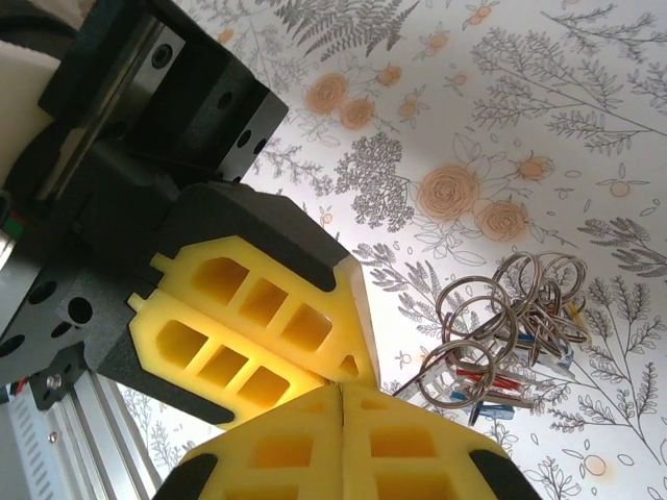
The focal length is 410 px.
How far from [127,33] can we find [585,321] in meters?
0.24

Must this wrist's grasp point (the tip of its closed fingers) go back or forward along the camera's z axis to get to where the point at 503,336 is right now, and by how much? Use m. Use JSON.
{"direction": "forward", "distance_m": 0.134}

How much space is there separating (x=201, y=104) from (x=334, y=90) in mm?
266

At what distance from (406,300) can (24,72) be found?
224 millimetres

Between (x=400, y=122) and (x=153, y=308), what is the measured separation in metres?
0.26

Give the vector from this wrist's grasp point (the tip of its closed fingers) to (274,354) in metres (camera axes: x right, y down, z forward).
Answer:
(-0.016, -0.010, 0.005)

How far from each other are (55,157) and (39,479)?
428mm

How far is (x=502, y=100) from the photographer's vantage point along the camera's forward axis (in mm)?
277

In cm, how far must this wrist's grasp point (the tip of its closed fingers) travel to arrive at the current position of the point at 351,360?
1.2

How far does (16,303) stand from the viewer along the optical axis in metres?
0.09

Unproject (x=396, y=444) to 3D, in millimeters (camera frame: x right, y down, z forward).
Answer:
(11, 34, 71)

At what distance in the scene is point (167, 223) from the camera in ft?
0.28

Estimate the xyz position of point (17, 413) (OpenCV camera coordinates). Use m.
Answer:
(-0.334, 0.171, 0.421)

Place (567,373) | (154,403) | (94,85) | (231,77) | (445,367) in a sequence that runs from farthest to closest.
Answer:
(154,403) → (445,367) → (567,373) → (231,77) → (94,85)

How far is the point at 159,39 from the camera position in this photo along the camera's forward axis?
8.9 centimetres

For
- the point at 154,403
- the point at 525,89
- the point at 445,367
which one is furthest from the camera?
the point at 154,403

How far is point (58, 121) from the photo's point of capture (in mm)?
93

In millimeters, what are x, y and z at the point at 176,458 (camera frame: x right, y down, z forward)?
(-125, 163, 315)

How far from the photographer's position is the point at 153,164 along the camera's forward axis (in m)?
0.10

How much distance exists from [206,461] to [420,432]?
35mm

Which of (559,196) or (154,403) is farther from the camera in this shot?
(154,403)

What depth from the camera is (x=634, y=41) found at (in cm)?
24.9

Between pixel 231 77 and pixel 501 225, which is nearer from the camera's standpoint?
pixel 231 77

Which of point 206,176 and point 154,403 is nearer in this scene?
point 206,176

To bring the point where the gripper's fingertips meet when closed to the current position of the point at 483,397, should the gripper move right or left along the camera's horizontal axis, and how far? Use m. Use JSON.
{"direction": "right", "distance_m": 0.082}

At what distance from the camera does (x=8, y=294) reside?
91 millimetres

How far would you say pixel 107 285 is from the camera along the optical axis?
0.304 ft
